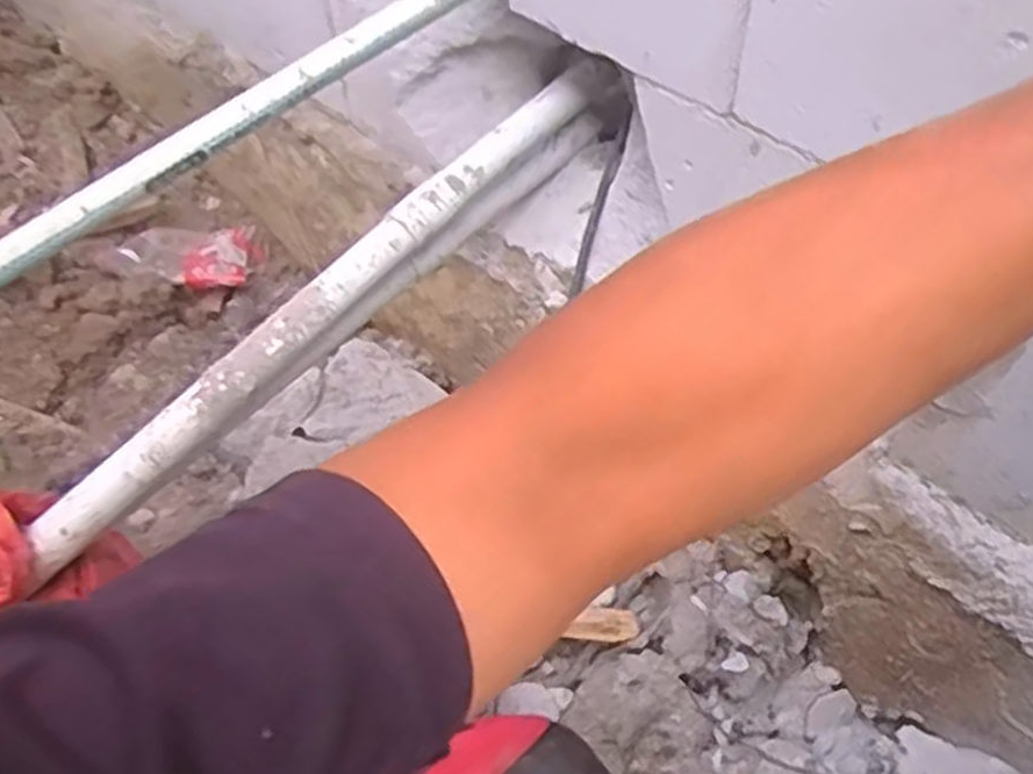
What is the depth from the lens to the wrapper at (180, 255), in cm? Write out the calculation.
Edge pixels: (116, 253), (262, 253)
Physical span parallel to the image plane ≈ 17.9 cm
Span in the image = 262 − 116 = 146 px
Focal length ≈ 930 px
Depth = focal length × physical span ÷ span in the image = 930 × 17.9 ÷ 146 = 114.0 cm
